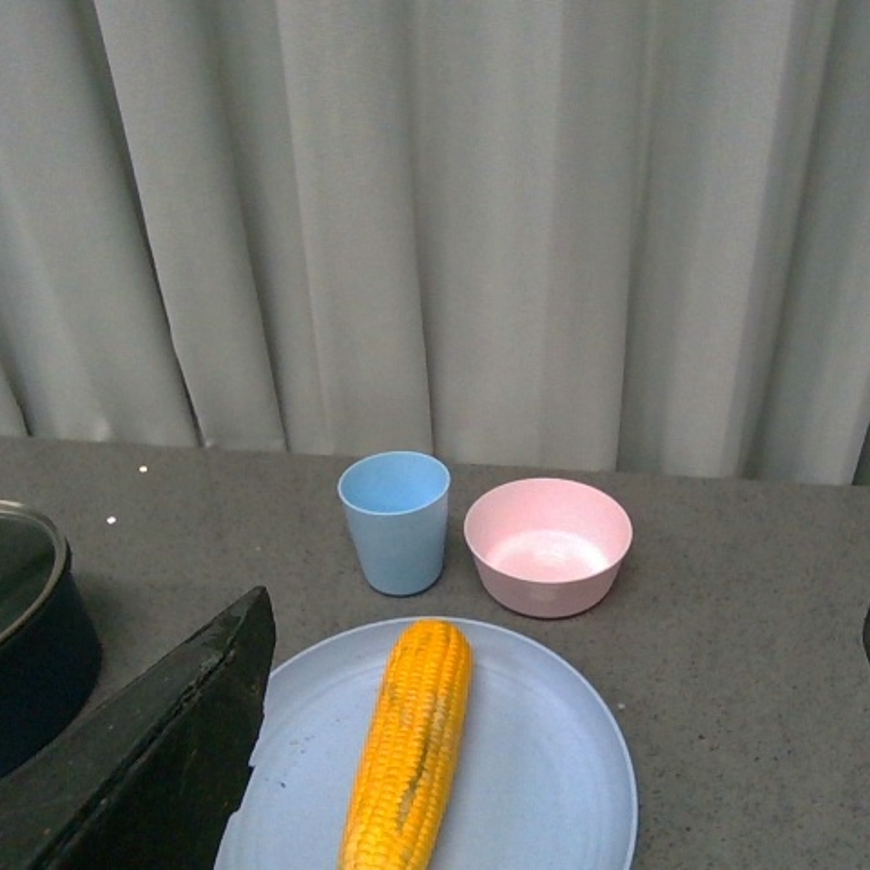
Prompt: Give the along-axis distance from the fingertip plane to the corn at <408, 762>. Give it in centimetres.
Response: 15 centimetres

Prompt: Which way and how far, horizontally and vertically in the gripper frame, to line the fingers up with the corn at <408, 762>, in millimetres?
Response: left by 50 millimetres / down by 237 millimetres

